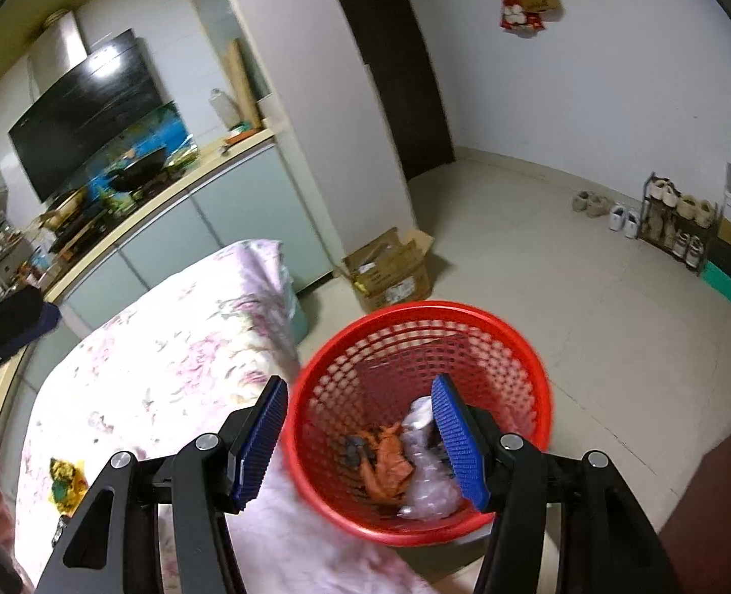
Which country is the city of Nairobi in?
Nairobi is in Kenya.
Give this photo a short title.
Gripper reaching over a basket
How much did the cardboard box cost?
I can't tell its price from a photo.
How far is the orange crumpled wrapper seen at column 388, row 462 located from the point at column 512, row 307?
It comes to 96.5 cm.
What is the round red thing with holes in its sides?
It's a plastic basket.
